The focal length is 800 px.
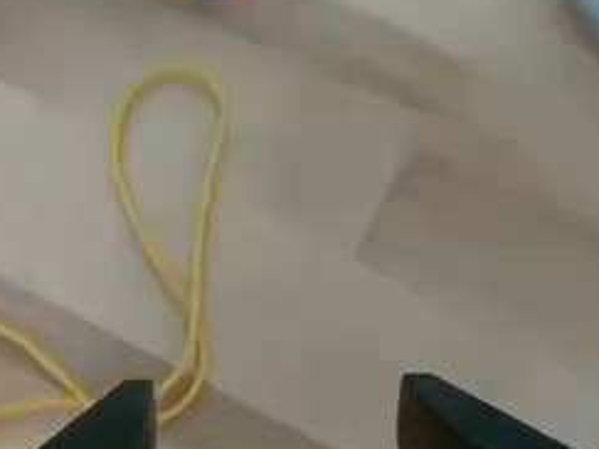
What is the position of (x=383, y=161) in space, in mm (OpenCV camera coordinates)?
(20, -15, 206)

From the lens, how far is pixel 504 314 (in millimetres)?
203

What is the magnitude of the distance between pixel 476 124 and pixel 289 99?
47 mm

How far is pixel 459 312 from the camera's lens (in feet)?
0.666

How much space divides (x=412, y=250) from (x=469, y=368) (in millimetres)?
32

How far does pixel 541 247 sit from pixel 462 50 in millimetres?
53

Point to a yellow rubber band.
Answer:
(151,245)

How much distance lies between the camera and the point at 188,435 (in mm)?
199

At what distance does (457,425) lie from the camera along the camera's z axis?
9.0 centimetres

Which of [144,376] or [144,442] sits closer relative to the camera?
[144,442]

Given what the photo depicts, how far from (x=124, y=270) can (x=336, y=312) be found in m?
0.055

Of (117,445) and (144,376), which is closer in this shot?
(117,445)

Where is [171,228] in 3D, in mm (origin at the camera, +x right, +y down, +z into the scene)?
(-33, 1, 203)

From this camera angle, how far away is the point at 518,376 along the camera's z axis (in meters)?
0.202

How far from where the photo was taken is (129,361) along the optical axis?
0.656 feet

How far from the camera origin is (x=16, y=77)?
205 millimetres

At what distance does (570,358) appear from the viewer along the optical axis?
0.203 m
